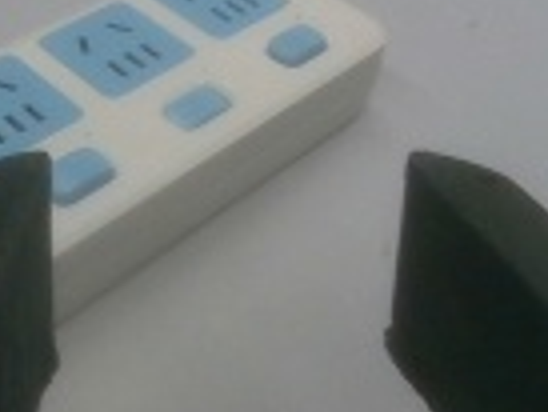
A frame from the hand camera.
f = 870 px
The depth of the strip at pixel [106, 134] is 22.2 cm.
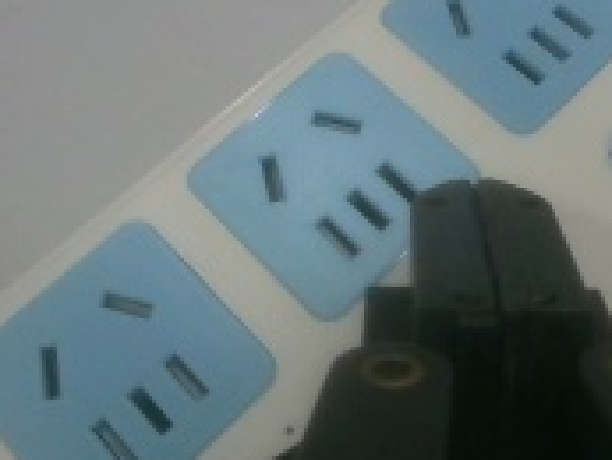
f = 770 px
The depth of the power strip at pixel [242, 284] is 11.6 cm.
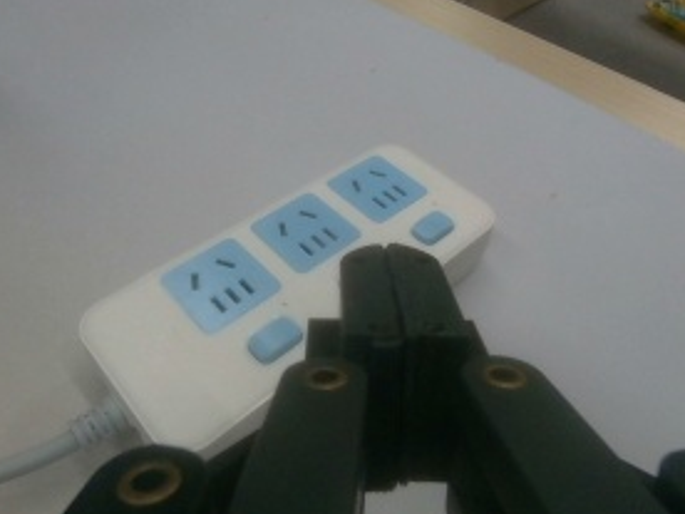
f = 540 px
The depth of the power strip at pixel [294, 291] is 20.2 cm.
